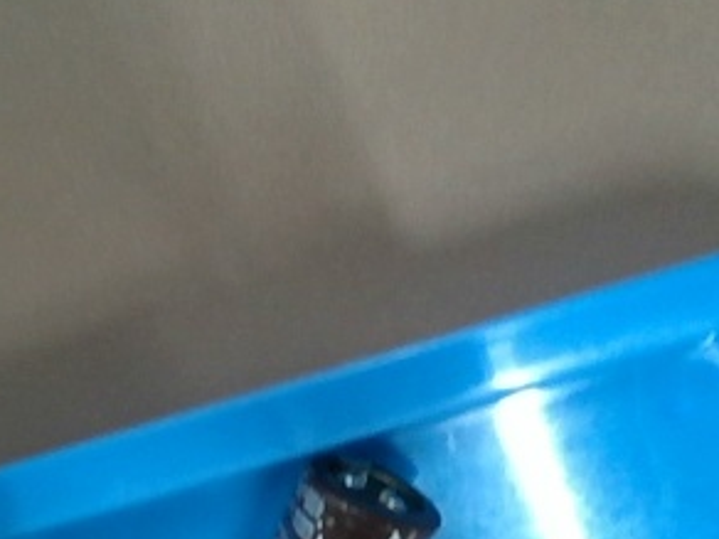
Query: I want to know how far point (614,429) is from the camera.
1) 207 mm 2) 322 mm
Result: 1
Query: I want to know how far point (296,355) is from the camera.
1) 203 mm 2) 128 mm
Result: 1
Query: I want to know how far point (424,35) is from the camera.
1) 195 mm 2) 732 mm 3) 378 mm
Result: 1
